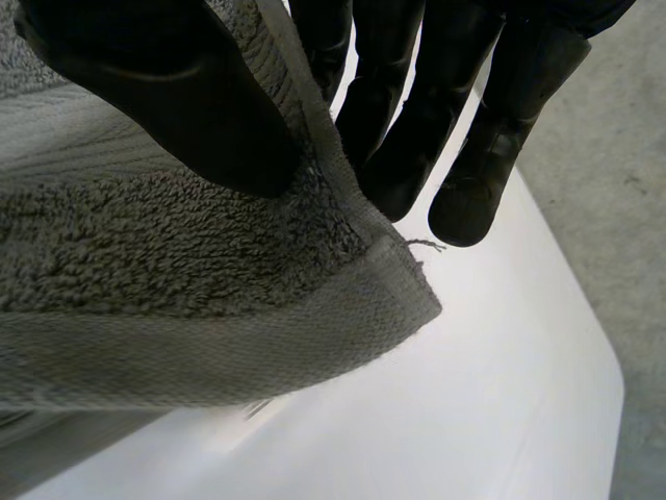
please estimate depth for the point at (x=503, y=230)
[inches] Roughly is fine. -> 18 inches
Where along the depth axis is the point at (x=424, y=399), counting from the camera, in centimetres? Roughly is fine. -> 29 centimetres
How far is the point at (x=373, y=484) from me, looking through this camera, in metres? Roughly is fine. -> 0.24 metres
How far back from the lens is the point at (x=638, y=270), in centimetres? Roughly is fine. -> 50 centimetres
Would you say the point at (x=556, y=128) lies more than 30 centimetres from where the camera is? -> yes
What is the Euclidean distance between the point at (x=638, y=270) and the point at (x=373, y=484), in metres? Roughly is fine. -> 0.45 metres
